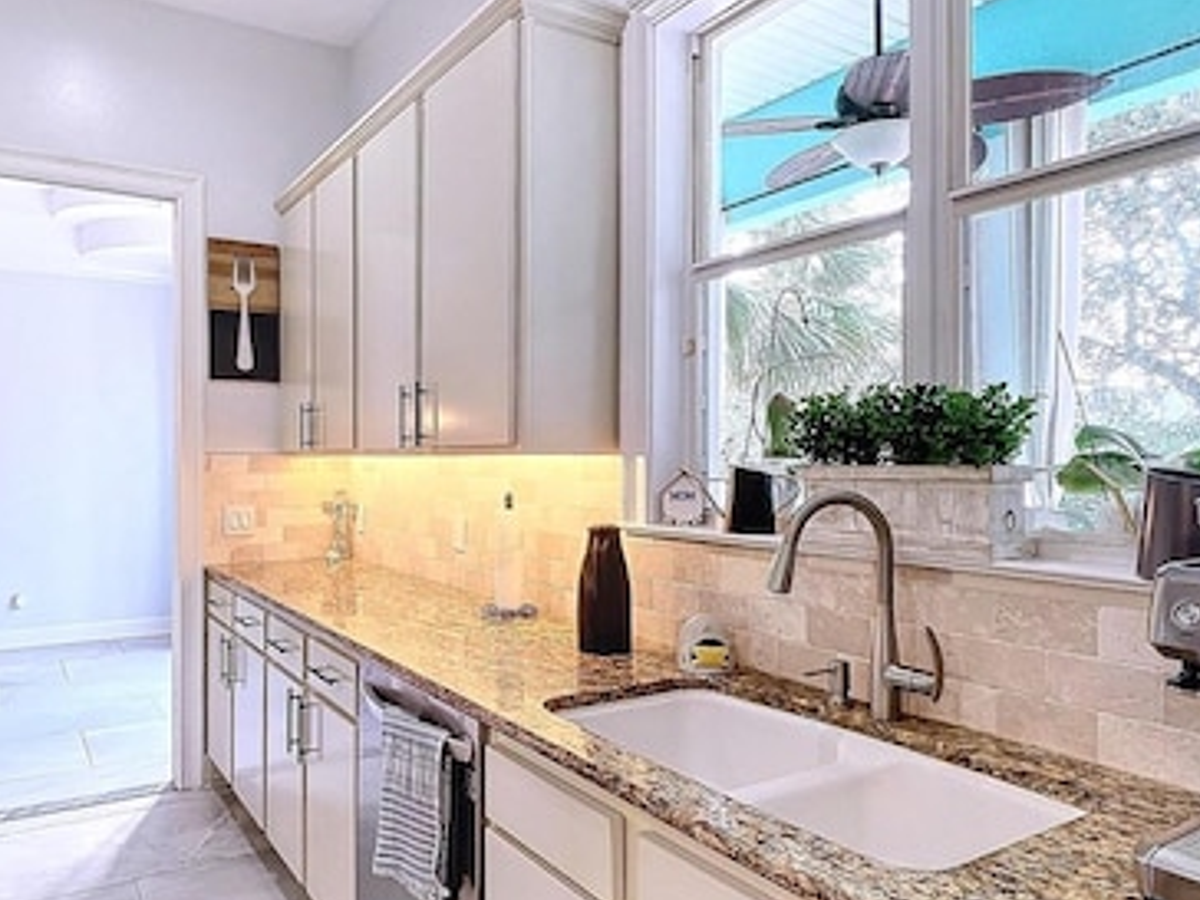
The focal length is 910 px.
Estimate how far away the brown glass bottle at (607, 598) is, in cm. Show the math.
Opposite edges: (602, 524), (605, 657)
True size ~ 30.1 cm
Apparent size = sqrt((605 - 602)**2 + (657 - 524)**2) = 133 px
Depth = focal length * true size / apparent size = 910 * 30.1 / 133 = 205.9 cm
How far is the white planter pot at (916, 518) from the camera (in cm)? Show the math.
Opposite edges: (802, 493), (1027, 494)
True size ~ 36.9 cm
Apparent size = sqrt((1027 - 802)**2 + (494 - 493)**2) = 225 px
Depth = focal length * true size / apparent size = 910 * 36.9 / 225 = 149.2 cm
